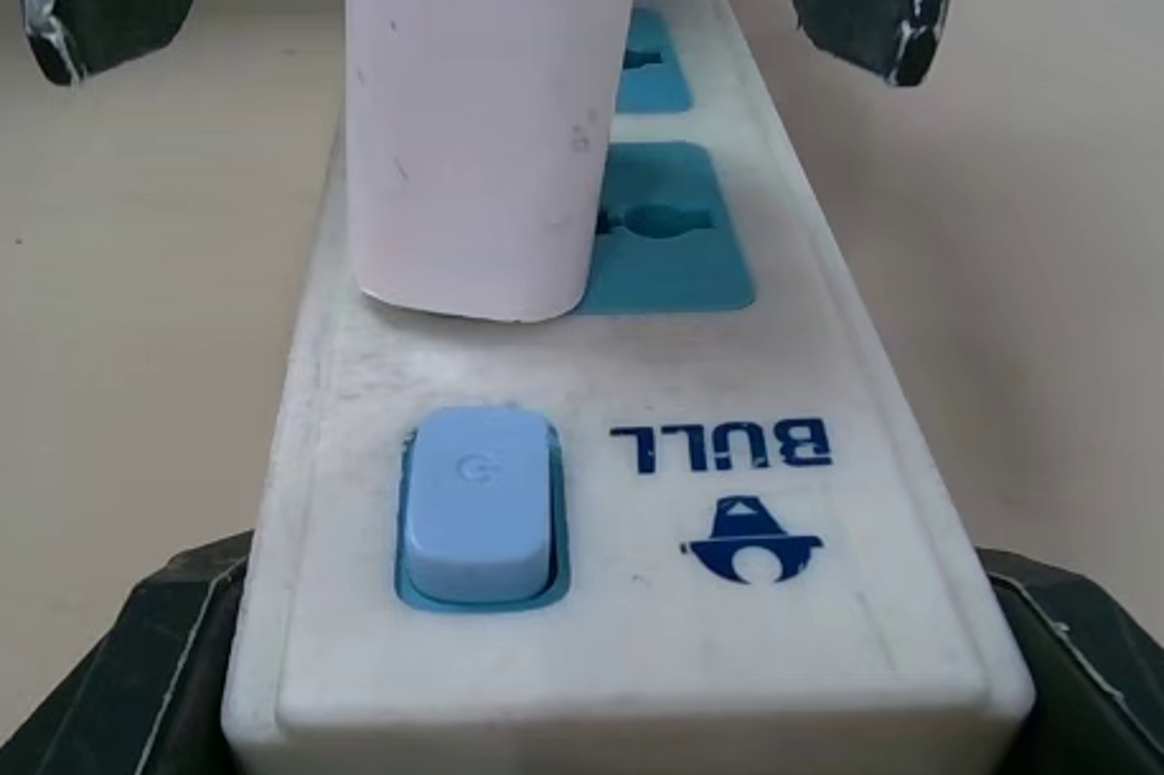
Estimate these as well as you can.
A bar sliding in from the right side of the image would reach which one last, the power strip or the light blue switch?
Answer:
the light blue switch
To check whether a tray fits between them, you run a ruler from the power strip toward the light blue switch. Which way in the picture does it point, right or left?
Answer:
left
